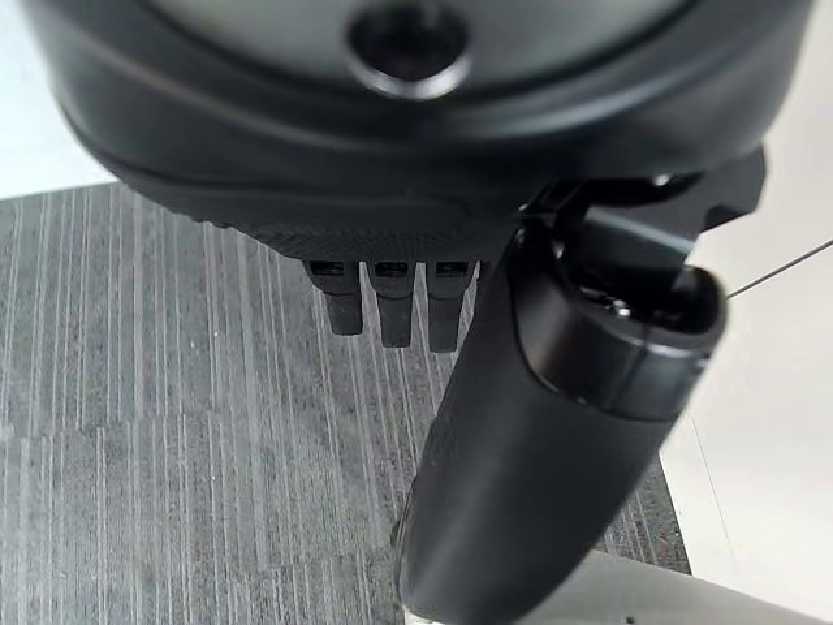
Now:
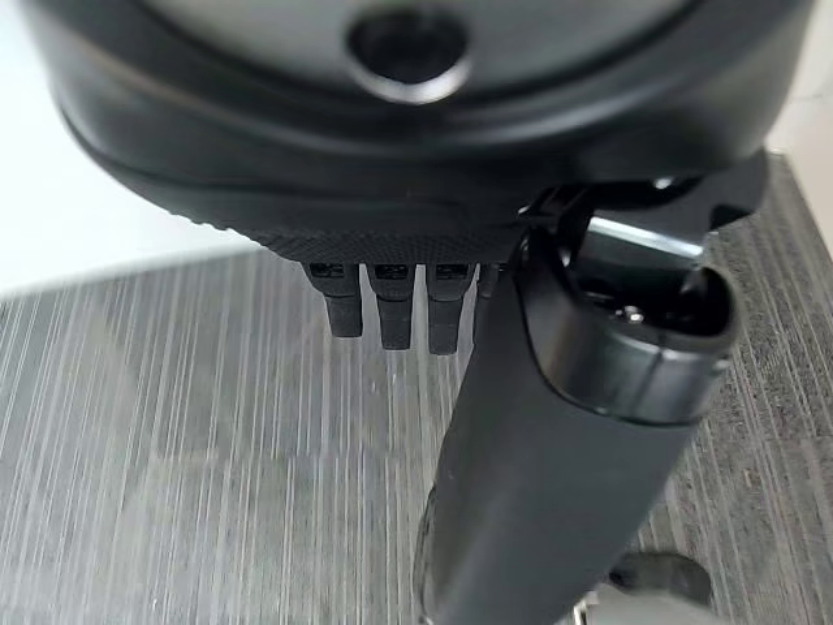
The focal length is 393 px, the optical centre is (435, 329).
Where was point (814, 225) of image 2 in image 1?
hidden
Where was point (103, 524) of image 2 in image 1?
out of view
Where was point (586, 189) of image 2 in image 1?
on the gripper
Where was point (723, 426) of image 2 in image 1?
hidden
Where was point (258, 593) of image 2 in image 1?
[69, 563]
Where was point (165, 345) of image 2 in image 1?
out of view
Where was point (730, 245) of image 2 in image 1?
hidden
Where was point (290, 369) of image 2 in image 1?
[97, 333]
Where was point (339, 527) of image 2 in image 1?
[157, 488]
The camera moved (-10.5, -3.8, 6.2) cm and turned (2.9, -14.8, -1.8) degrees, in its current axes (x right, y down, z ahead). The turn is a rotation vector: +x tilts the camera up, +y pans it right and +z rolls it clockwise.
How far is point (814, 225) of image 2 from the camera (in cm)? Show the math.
Match in image 1: hidden, so can't triangulate
Estimated depth: about 53.8 cm
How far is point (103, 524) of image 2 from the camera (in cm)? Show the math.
Match in image 1: out of view, so can't triangulate
Estimated depth: about 61.4 cm
